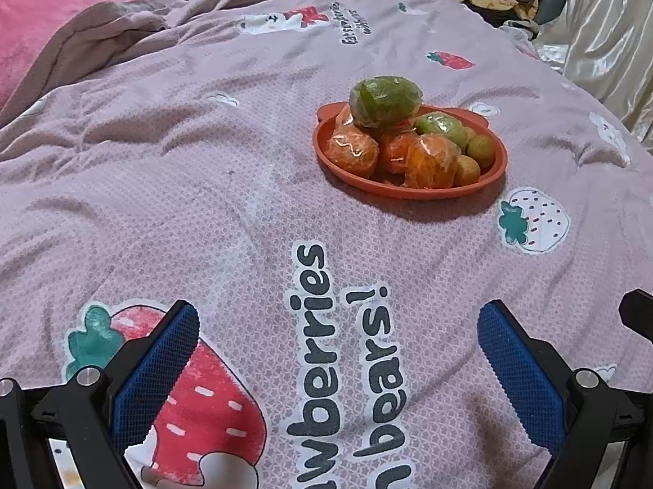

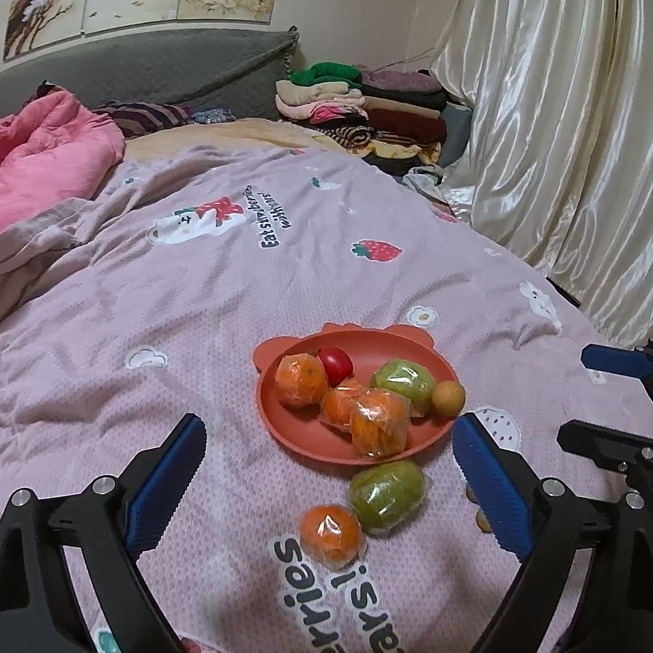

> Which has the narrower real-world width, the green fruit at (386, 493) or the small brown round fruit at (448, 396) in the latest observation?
the small brown round fruit
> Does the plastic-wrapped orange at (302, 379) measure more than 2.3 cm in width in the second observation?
yep
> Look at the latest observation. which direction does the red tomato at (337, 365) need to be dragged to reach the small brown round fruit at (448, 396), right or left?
right
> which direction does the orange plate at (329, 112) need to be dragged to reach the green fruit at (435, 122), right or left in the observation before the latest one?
right
